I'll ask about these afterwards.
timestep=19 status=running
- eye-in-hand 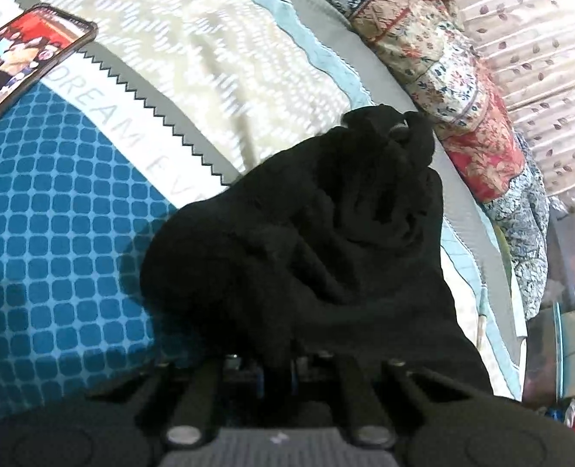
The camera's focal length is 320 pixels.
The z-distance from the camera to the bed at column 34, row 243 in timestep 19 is 12 cm.
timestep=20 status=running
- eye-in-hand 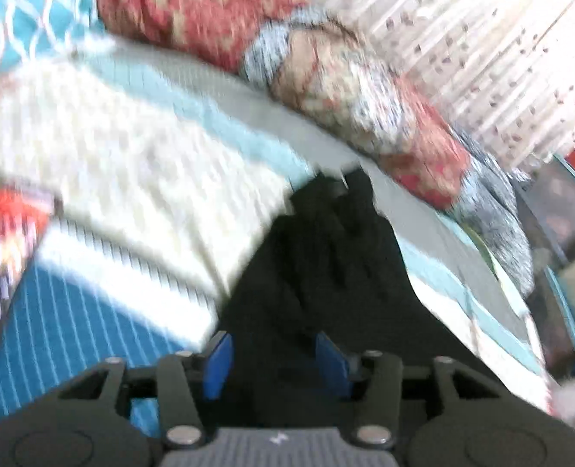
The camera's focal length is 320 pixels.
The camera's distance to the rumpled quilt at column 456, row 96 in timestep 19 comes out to 58 cm.
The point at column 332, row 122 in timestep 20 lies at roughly 69 cm from the camera.
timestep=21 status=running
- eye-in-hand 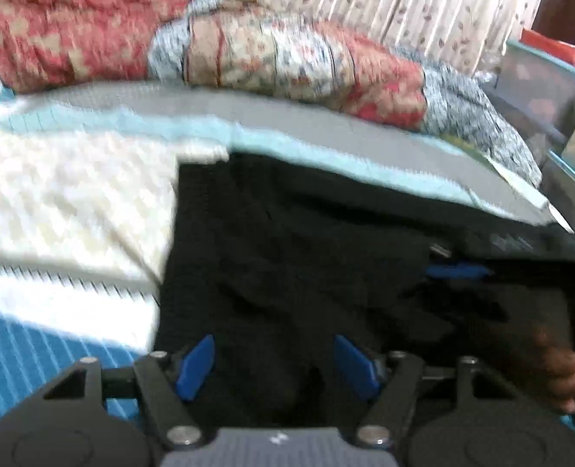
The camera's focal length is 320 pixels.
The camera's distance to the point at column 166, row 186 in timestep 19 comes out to 19 cm.
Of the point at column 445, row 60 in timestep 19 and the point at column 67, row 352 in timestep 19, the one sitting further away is the point at column 445, row 60 in timestep 19.
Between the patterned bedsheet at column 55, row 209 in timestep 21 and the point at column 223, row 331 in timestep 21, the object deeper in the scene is the patterned bedsheet at column 55, row 209 in timestep 21.
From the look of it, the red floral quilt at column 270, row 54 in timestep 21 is 60 cm from the camera.
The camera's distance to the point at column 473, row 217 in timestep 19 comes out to 68 cm.
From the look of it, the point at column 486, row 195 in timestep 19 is 72 cm from the camera.
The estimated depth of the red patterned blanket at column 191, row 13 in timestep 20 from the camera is 55 cm.
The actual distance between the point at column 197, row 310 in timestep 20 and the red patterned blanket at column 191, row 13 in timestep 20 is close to 63 cm.
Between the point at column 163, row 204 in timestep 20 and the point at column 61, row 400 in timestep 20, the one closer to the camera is the point at column 61, row 400 in timestep 20.
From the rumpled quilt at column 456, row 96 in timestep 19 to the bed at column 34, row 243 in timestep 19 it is 74 cm.
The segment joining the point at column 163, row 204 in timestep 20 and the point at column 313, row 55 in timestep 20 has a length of 58 cm.
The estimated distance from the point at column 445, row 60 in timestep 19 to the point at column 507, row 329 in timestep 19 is 68 cm.
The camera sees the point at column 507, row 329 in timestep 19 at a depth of 67 cm.
